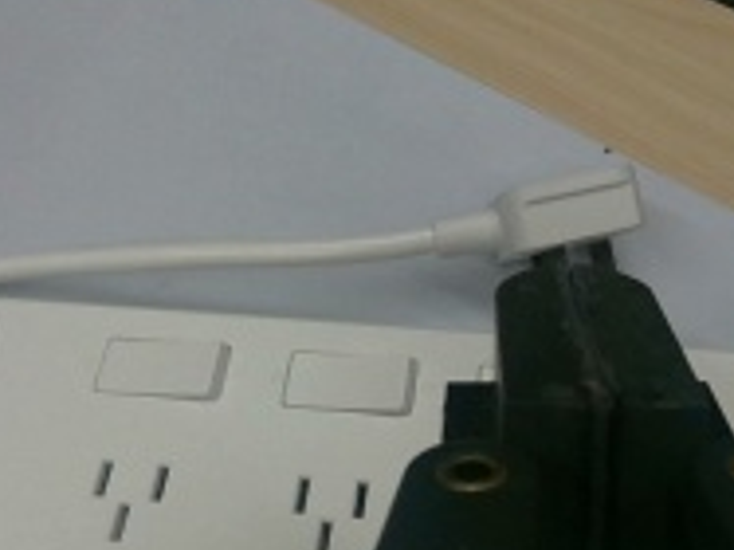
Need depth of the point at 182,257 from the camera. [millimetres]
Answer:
228 mm
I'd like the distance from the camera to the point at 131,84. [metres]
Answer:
0.292 m
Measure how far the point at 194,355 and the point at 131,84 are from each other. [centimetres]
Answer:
12.3 cm
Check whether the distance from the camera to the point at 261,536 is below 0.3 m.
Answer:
yep
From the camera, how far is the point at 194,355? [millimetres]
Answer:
206 mm
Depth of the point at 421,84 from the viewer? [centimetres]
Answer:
27.7 cm
